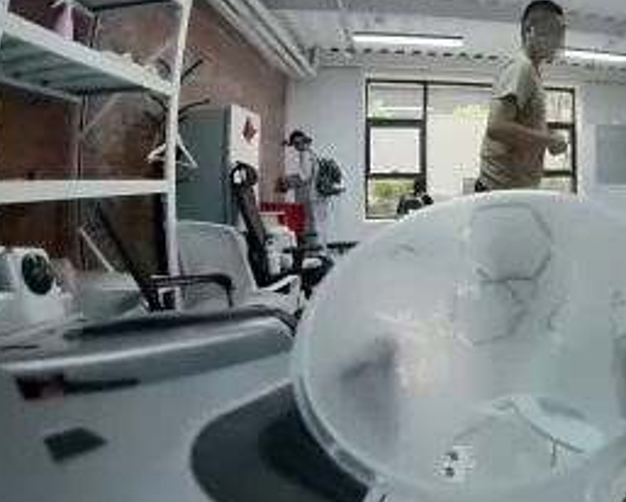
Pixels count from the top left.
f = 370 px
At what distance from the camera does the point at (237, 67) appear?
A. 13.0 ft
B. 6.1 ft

A. 13.0 ft

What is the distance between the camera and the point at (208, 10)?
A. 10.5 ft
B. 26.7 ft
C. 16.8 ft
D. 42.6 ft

A. 10.5 ft

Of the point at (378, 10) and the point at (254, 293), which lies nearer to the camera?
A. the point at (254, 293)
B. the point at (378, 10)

A. the point at (254, 293)

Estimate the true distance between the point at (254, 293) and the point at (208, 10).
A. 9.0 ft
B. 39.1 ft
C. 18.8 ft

A. 9.0 ft

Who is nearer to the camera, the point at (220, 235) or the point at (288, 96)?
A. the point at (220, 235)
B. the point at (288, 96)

A. the point at (220, 235)

